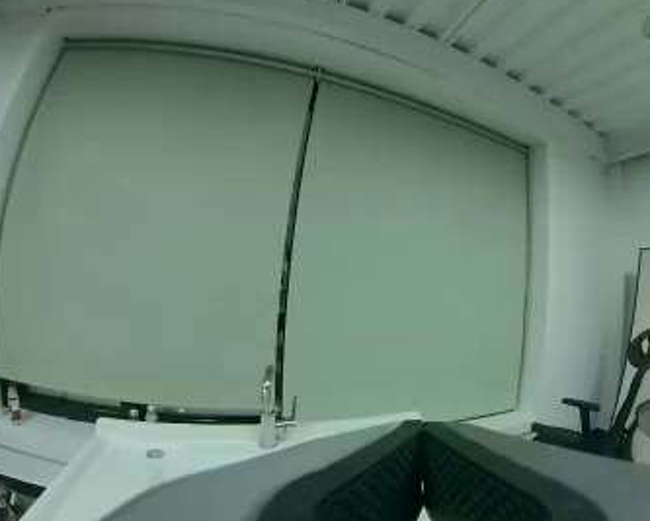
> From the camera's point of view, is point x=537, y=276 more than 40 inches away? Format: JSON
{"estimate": true}
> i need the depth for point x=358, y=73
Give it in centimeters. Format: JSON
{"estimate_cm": 166.6}
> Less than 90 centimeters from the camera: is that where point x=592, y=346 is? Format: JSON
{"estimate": false}
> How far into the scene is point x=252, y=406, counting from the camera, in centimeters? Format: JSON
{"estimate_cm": 144.3}
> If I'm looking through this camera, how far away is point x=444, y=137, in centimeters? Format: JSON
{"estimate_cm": 179.5}
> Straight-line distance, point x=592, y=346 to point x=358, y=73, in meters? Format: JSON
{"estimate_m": 2.712}
